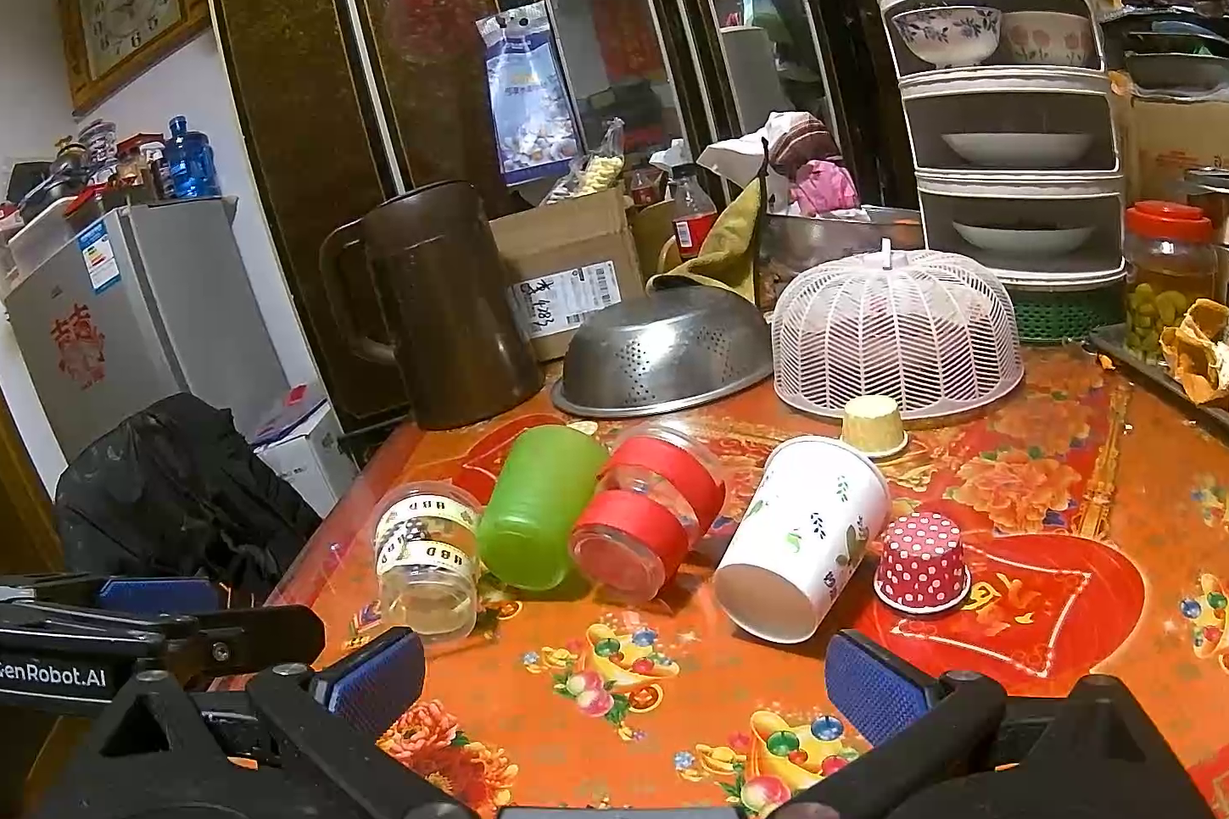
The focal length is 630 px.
The metal colander at pixel (678, 348) and the white paper cup at pixel (820, 501): distance?
[A] 0.066 m
[B] 0.329 m
[C] 0.113 m
[D] 0.193 m
B
Check whether the white paper cup measures more than 0.02 m from side to side.
[A] Yes
[B] No
A
If you measured the white paper cup with a tape, what would you get along its longest side?
[A] 0.457 m
[B] 0.098 m
[C] 0.987 m
[D] 0.212 m
B
Distance of the white paper cup from the lens?
[A] 0.151 m
[B] 0.271 m
B
How far does the metal colander at pixel (678, 348) lie from the point of view of this shot?
[A] 0.570 m
[B] 1.019 m
A
